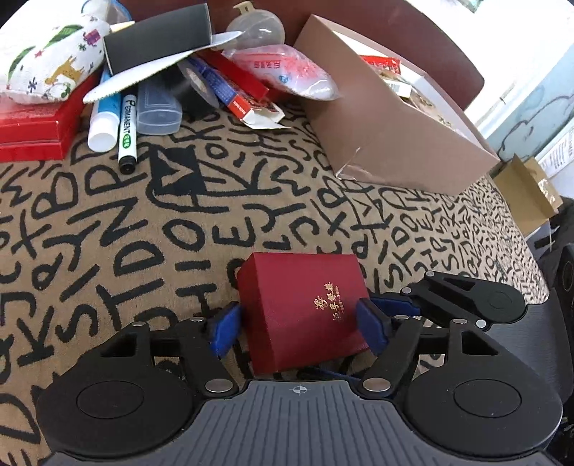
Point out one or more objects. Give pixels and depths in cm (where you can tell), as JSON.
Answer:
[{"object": "black sleeve", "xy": [157, 39], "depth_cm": 16.0}, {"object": "flat red case", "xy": [32, 129]}, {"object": "marker", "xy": [127, 136], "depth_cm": 17.9}, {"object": "brown cardboard container", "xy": [390, 132], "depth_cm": 24.0}, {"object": "small red box", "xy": [305, 308], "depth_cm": 14.8}, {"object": "printed pouch", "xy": [47, 68]}]

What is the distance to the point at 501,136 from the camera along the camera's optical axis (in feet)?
2.740

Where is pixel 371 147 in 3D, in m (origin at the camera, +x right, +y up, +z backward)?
(0.078, 0.099, -0.259)

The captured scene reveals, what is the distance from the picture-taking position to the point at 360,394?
58 mm

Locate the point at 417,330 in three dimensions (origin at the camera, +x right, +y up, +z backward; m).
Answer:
(0.046, -0.033, -0.092)

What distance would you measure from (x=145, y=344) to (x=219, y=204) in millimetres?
144

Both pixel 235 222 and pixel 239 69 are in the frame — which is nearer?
pixel 235 222

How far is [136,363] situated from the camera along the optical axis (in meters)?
0.063

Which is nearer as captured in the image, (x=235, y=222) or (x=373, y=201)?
(x=235, y=222)

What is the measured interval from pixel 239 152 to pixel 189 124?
61mm

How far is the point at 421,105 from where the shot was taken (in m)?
0.345

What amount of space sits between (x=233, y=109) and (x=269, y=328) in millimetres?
234

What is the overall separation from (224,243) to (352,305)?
0.099 m

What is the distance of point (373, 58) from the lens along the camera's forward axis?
0.401 meters

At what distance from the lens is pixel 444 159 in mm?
305

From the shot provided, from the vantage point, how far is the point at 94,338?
0.375ft

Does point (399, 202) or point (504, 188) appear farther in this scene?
point (504, 188)

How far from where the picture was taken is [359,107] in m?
0.251
